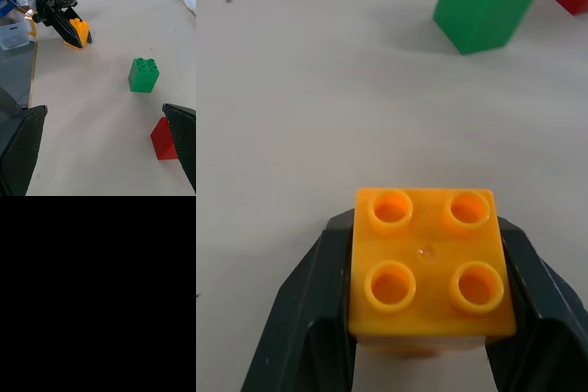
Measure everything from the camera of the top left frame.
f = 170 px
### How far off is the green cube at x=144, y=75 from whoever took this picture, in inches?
Its depth is about 9 inches.

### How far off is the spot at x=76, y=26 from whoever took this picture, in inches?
Its depth is about 11 inches.

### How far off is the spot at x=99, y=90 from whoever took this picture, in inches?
Its depth is about 10 inches.

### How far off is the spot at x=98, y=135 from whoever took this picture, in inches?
Its depth is about 8 inches.

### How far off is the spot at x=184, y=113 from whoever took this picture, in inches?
Its depth is about 3 inches.

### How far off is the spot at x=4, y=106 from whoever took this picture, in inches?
Its depth is about 17 inches.

